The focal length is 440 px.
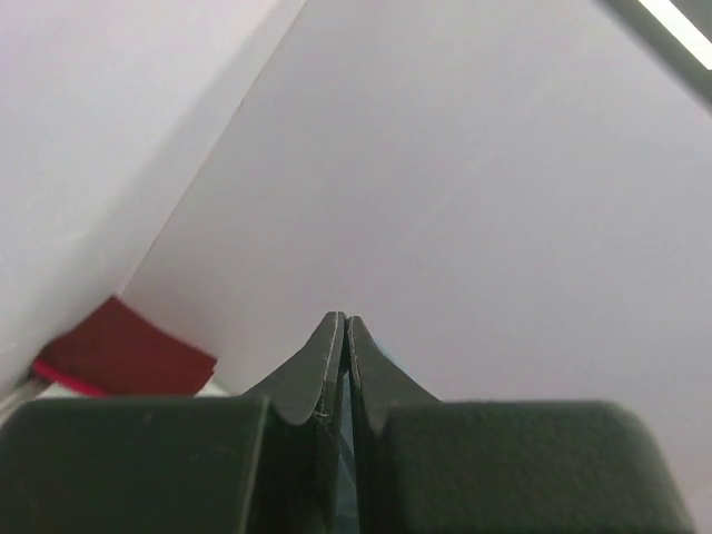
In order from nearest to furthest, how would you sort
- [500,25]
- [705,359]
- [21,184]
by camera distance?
[21,184] < [500,25] < [705,359]

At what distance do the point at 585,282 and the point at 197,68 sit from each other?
72.7 centimetres

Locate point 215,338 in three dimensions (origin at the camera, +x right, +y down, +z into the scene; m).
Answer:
(-0.279, 0.143, 0.921)

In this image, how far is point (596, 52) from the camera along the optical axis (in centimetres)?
66.8

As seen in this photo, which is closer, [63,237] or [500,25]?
[63,237]

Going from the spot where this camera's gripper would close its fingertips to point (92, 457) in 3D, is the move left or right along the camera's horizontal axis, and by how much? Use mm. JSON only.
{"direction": "left", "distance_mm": 17}

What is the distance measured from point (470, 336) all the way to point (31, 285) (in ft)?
2.356

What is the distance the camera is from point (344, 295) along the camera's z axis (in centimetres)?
86.0

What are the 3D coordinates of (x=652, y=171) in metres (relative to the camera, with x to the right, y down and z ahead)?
(0.506, -0.165, 0.715)

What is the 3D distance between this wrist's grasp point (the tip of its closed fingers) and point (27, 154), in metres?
0.371

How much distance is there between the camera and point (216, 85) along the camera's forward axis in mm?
616

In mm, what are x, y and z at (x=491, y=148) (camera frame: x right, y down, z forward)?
(244, -208, 737)

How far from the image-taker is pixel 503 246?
2.599 ft

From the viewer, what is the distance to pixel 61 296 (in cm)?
63.7

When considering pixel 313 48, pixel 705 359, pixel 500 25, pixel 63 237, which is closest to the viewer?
pixel 63 237

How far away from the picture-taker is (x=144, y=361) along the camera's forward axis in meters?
0.824

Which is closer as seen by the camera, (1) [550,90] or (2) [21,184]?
(2) [21,184]

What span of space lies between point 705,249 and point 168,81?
2.890 feet

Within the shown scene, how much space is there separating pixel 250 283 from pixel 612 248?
2.211ft

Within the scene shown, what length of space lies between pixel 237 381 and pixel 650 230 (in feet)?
2.784

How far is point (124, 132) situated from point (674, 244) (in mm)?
869

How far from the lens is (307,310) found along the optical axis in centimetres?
87.9

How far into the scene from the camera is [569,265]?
78.8 cm

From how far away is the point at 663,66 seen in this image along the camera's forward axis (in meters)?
0.667

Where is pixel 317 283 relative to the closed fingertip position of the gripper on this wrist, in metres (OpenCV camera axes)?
(-0.057, 0.005, 0.709)

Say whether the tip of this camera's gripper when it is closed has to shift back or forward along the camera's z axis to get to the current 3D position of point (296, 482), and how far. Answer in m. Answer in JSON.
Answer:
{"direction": "back", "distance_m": 0.096}

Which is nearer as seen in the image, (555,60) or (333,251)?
(555,60)
